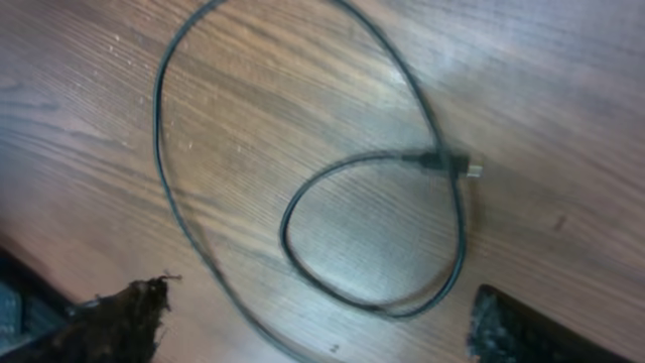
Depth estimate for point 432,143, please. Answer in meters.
Around 0.180 meters.

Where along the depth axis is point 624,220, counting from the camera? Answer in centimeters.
Its depth is about 15.6 centimeters.

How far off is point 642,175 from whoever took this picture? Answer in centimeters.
15.0 centimeters from the camera.

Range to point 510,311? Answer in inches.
Maybe 3.0 inches.

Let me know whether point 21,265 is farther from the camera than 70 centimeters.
no

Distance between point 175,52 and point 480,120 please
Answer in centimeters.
Around 20.2 centimeters.

